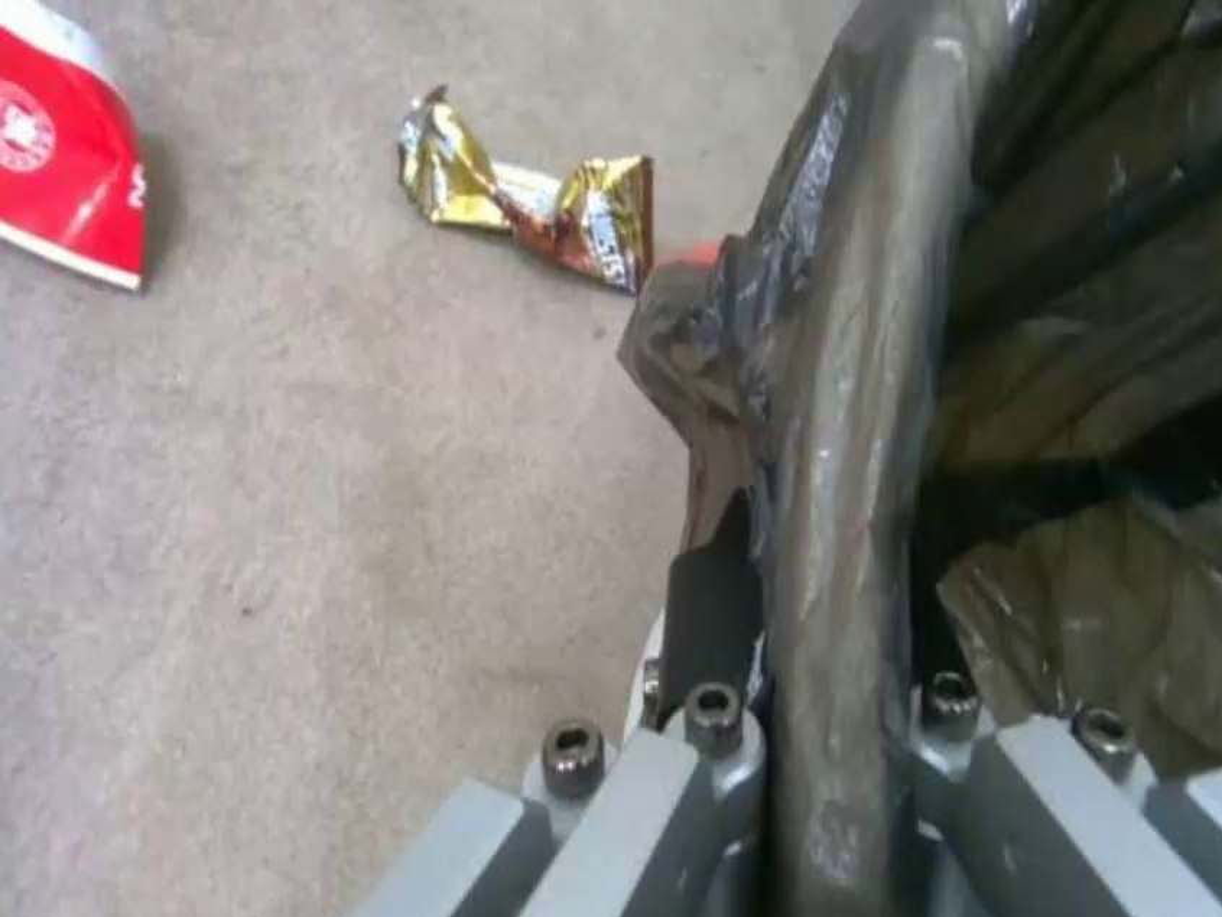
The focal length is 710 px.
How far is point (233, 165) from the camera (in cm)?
46.3
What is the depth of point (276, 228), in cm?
45.7
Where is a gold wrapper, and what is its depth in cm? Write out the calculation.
Position in the image: (585, 221)
Endpoints: (399, 143), (652, 229)
Span in the image = √((652 - 399)² + (229 - 143)²) = 267 px
Actual span ≈ 17.9 cm
Depth = focal length × actual span / span in the image = 710 × 17.9 / 267 = 47.6 cm
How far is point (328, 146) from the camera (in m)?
0.491
